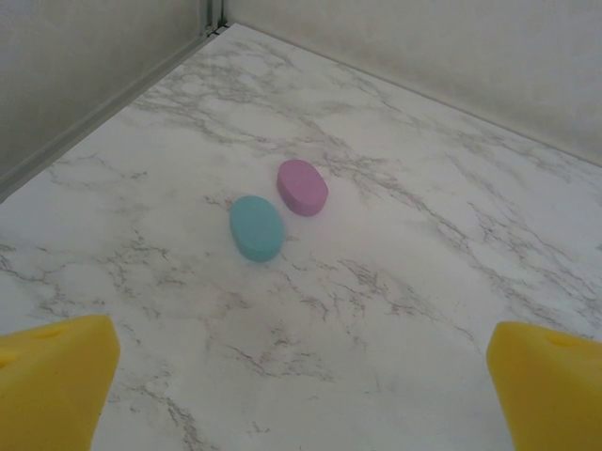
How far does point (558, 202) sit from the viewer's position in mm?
448

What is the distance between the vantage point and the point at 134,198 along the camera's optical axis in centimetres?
33.4

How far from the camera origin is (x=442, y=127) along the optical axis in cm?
49.8

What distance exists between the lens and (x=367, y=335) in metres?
0.297

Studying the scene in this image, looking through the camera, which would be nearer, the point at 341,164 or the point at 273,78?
the point at 341,164

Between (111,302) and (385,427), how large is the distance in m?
0.220

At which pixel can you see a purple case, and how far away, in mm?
(302, 187), 347 mm

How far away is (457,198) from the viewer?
416mm

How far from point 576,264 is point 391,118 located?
0.889 feet

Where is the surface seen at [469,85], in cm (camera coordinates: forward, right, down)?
(53.6, 25.2, -20.5)

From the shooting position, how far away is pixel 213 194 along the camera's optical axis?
13.98 inches

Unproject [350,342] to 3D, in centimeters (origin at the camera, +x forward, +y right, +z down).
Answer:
(29.1, 4.1, 9.4)

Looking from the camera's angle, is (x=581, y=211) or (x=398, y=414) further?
(x=581, y=211)

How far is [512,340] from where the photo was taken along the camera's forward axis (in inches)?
3.13

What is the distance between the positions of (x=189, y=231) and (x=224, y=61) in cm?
28.4

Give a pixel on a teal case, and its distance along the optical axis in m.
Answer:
(256, 227), 0.310 m

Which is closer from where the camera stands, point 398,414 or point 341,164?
point 398,414

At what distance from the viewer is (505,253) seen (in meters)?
0.380

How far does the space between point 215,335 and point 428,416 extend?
16.8cm
